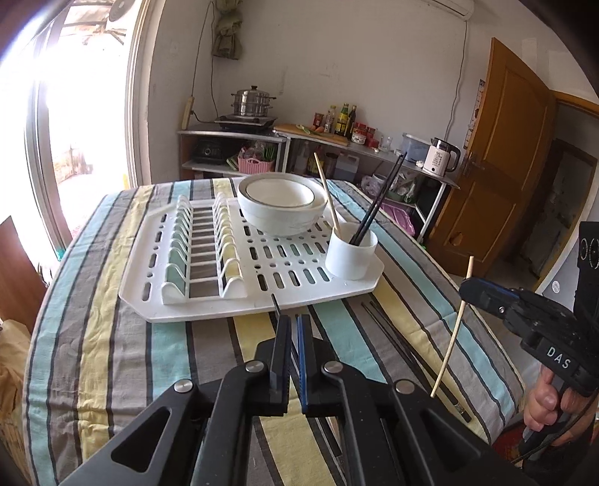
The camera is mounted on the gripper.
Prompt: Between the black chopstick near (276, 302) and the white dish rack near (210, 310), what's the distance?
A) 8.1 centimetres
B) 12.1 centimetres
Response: A) 8.1 centimetres

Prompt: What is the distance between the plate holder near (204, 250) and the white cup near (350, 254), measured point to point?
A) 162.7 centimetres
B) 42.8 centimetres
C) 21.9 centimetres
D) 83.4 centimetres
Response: C) 21.9 centimetres

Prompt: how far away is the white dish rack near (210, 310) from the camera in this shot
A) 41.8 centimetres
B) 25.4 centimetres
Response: B) 25.4 centimetres

